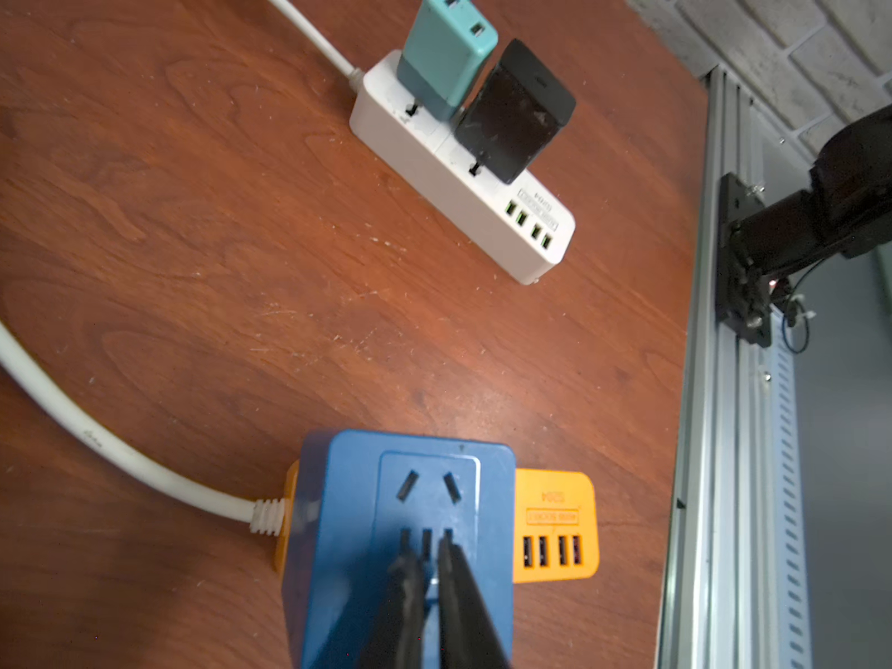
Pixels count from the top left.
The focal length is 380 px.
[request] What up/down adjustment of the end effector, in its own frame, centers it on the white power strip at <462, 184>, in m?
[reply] Up: 0.065 m
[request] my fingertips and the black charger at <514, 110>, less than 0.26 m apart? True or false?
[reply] True
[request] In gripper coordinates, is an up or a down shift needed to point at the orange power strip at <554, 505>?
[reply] Down
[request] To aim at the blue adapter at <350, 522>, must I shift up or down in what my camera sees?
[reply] Up
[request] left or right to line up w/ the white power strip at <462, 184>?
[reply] Right
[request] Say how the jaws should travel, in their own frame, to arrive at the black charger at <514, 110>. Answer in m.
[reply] Right: 0.043 m, up: 0.101 m and forward: 0.167 m
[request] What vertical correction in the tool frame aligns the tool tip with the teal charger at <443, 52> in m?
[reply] Up: 0.126 m
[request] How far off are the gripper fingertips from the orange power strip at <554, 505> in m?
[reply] Around 0.116 m
